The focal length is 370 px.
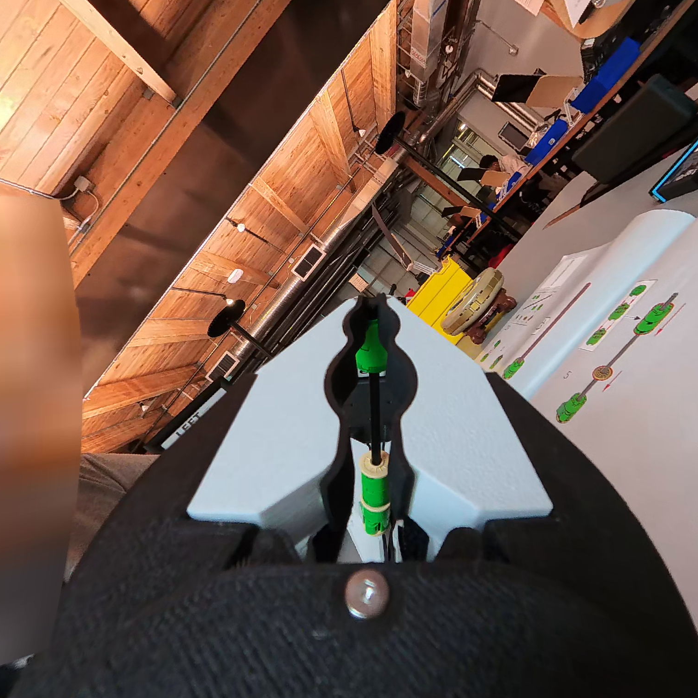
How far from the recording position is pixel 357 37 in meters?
2.76

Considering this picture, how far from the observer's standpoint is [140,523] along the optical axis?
0.218 feet

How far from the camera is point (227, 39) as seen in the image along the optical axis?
2879 mm

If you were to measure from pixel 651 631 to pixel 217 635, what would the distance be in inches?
2.24

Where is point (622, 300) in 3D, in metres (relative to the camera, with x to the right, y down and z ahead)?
(0.165, -0.030, 0.210)

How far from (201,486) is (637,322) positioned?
0.22m

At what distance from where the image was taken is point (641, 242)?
22.2cm

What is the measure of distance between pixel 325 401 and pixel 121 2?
139.58 inches

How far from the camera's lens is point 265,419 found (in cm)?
8.5

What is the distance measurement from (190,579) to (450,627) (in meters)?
0.04

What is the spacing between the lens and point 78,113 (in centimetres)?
271.0

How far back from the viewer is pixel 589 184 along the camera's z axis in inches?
22.29

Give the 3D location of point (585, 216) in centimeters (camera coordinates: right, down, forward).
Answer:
(30.6, -17.2, 45.0)

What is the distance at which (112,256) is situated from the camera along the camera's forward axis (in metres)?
3.18

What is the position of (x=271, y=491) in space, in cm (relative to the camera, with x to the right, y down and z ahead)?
(-1.3, 2.5, 7.0)

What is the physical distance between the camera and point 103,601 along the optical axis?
5.7 centimetres

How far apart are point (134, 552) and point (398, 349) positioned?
7.1cm
